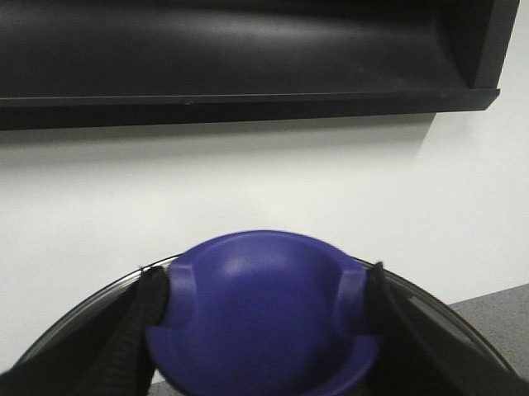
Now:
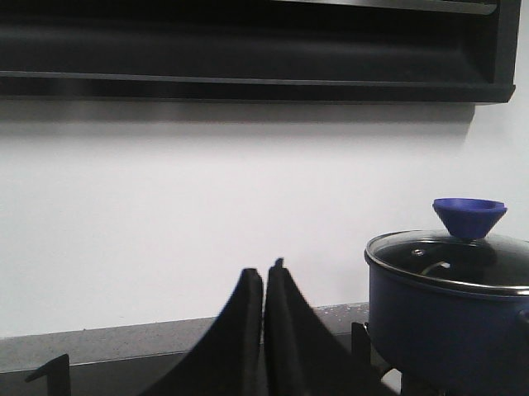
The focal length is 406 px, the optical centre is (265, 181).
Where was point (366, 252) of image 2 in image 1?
out of view
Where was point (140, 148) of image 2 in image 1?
out of view
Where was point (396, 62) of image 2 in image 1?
[346, 52]
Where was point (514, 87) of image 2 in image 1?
[498, 91]
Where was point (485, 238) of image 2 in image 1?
out of view
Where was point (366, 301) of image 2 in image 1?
hidden
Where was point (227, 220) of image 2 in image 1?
[96, 281]
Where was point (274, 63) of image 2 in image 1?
[152, 59]
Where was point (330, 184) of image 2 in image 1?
[247, 216]
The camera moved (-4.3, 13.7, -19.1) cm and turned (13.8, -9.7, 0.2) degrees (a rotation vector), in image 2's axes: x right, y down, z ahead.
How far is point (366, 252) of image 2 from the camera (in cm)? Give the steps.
Same point in image 1: out of view, so can't triangulate
Depth ≈ 38.0 cm
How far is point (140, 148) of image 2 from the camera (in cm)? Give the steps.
Same point in image 1: out of view, so can't triangulate
Depth ≈ 54.0 cm
